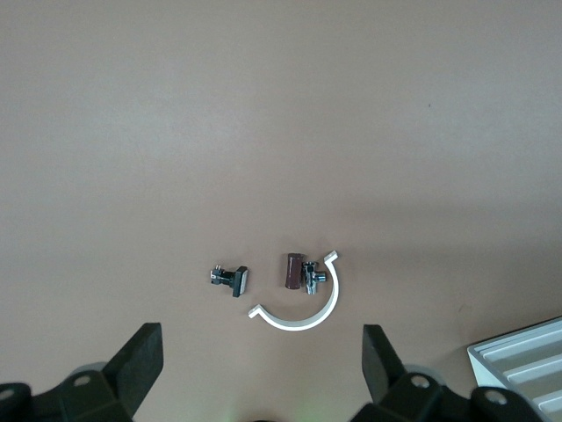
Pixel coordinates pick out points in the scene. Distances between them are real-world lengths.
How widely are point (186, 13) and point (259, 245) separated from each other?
16.37 inches

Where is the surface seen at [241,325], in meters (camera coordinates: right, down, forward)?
(-0.082, 0.213, 0.652)

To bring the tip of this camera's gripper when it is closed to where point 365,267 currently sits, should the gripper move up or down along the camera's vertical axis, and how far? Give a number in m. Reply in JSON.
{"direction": "down", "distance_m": 0.036}

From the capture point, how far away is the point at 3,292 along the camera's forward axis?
643 mm

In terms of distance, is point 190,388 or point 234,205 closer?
point 234,205

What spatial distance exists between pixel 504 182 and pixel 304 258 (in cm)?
38.6

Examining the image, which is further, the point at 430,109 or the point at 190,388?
the point at 190,388

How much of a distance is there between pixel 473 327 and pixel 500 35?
20.70 inches

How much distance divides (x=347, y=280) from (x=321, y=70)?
37.7 cm

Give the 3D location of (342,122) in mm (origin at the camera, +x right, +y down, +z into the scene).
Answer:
(101, -160, 593)

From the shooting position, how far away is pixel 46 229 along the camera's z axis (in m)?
0.625

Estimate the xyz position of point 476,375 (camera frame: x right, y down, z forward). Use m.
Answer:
(0.366, 0.306, 0.641)

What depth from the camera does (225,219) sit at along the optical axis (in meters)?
0.620

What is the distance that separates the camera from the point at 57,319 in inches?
25.66

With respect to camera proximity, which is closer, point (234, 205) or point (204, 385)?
point (234, 205)

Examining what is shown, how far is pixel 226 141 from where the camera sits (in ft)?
1.963

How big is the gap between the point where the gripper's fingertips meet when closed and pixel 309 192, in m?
0.462

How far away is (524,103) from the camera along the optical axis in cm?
58.6

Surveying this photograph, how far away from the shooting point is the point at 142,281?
2.097 feet

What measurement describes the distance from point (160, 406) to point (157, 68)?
2.119 ft

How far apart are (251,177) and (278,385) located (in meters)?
0.412

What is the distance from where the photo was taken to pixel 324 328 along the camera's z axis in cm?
65.2

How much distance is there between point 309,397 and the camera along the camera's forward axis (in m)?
0.675

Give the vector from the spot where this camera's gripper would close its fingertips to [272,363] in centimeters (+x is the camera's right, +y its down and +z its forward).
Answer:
(-1.1, 22.9, 49.9)

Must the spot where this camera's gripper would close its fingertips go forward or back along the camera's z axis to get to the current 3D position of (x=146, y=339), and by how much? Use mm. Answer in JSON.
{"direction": "back", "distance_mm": 31}
